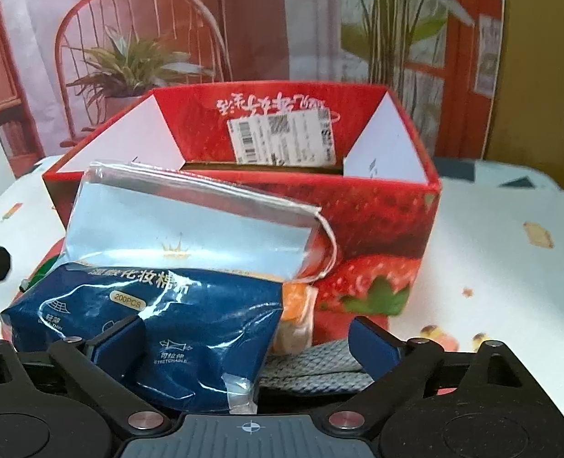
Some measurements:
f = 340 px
[request] Distance from the surface at x=443, y=324 to the surface at x=31, y=202? I need it in centimetres.
[reply] Roughly 59.9 centimetres.
[request] If you measured straight from the surface at x=489, y=315 to the surface at x=516, y=214 with a ruler, what would you get? I need it in centimetres.
[reply] Roughly 19.5 centimetres.
[request] What's the as-the-crow-flies distance from the surface at x=468, y=292 to the surface at x=407, y=207? I need it in centimetres.
[reply] Roughly 15.3 centimetres.
[request] Tell me how far into the scene the surface at x=407, y=207 sits, measured from the camera. I need it in centimetres.
[reply] Roughly 20.8 centimetres.
[request] Out of the surface at x=489, y=315 and the surface at x=516, y=214, which is closer in?
[reply] The surface at x=489, y=315.
[request] Does the surface at x=468, y=292 or the surface at x=454, y=94 sit farther from the camera?
[reply] The surface at x=454, y=94.
